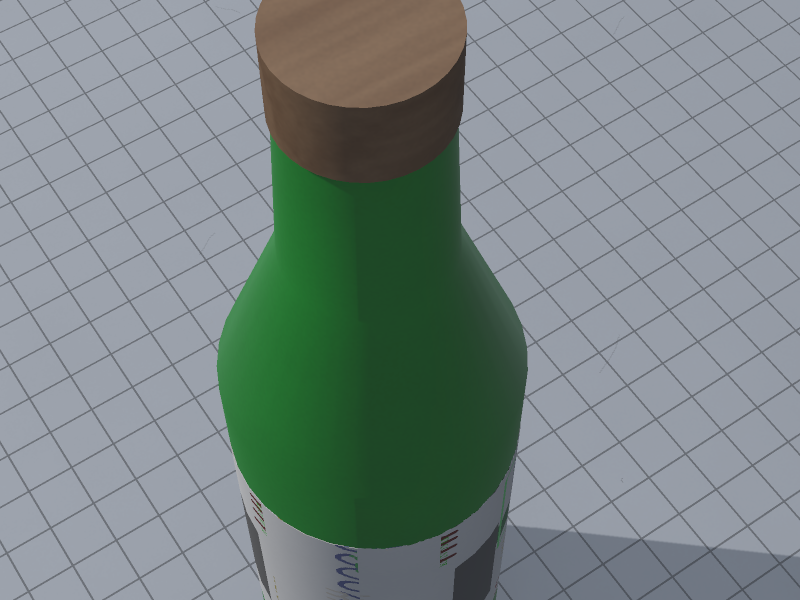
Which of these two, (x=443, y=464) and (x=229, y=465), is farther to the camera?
(x=229, y=465)

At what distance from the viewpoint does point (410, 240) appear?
236mm

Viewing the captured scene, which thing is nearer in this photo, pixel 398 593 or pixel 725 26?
pixel 398 593

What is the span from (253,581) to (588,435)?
10.4cm

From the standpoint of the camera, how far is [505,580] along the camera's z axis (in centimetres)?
41.4

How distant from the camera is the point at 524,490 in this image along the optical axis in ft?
1.41

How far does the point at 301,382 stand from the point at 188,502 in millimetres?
174

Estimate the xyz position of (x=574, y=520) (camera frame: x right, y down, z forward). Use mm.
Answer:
(49, 62, 424)

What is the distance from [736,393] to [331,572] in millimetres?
179

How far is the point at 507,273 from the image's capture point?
46.8 centimetres

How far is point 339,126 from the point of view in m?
0.21

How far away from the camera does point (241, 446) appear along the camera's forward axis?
288 millimetres

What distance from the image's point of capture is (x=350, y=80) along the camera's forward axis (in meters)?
0.21

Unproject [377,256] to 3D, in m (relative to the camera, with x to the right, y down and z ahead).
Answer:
(-0.004, -0.007, 0.237)

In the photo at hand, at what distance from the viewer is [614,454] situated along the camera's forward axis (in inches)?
17.11

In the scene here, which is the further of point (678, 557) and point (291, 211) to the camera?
point (678, 557)

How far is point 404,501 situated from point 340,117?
0.311 feet
